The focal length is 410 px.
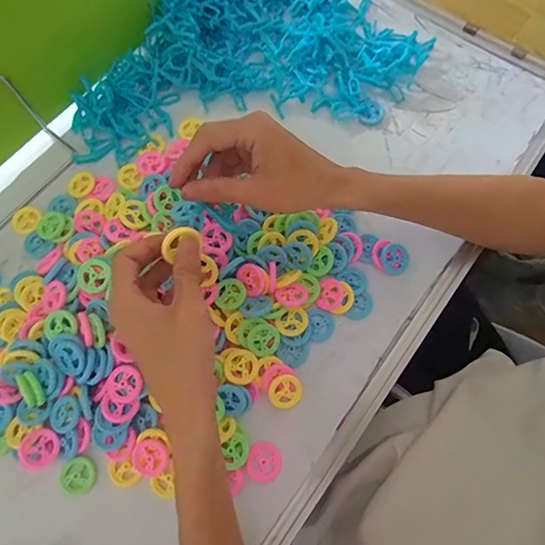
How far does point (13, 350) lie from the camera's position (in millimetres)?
349

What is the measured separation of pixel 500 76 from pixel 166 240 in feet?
1.411

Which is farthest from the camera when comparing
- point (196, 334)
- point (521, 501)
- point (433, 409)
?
point (433, 409)

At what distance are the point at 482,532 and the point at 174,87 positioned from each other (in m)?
0.506

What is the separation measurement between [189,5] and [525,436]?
52.6 centimetres

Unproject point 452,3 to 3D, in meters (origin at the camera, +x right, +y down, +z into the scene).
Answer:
(0.507, -0.760, 1.167)

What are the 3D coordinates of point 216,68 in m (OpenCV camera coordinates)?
(-0.061, -0.222, 0.450)

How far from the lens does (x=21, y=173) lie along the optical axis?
1.459ft

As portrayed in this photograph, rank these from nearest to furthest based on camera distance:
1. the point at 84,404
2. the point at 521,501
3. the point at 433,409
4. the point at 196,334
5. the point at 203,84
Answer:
the point at 196,334, the point at 521,501, the point at 84,404, the point at 433,409, the point at 203,84

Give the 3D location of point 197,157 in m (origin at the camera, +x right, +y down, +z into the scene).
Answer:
(-0.054, -0.084, 0.300)

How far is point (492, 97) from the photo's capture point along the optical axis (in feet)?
1.521

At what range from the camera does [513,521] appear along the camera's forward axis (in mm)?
299

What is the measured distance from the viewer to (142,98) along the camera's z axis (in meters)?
0.450

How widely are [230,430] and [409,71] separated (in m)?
0.417

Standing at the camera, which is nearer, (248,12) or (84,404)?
(84,404)

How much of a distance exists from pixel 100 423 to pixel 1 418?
0.292 feet

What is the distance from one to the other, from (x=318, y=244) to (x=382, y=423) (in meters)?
0.192

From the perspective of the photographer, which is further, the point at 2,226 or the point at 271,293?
the point at 2,226

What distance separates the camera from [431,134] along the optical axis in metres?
0.447

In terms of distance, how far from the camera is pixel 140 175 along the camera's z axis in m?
0.431

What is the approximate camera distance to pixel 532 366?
1.126 ft

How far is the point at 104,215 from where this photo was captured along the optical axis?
0.411 m

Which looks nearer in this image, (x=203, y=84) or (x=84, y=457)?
(x=84, y=457)
